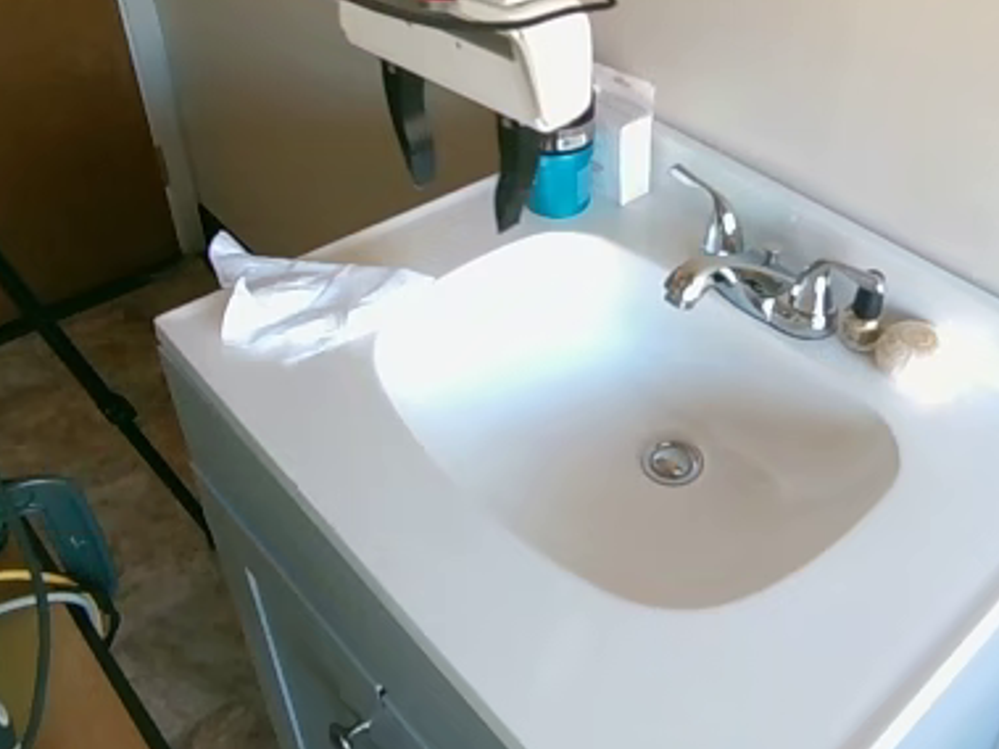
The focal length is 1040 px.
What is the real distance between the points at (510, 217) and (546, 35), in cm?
15.4
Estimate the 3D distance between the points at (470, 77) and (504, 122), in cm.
3.4
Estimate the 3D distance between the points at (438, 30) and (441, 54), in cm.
1.5
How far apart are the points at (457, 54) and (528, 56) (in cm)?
7.0
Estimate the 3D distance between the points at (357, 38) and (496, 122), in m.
0.129
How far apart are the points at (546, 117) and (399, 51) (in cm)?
13.1
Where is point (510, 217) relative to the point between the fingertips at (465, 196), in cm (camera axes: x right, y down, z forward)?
3.5, 1.5, -3.0
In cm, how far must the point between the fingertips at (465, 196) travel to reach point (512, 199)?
5.5
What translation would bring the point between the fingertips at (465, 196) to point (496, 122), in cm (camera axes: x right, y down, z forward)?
3.2, -4.4, -7.6
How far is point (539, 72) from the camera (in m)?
0.593
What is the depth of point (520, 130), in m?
0.653
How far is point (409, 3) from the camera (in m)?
0.654
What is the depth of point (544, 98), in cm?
60.2
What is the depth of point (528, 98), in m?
0.612
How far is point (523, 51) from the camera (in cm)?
59.2
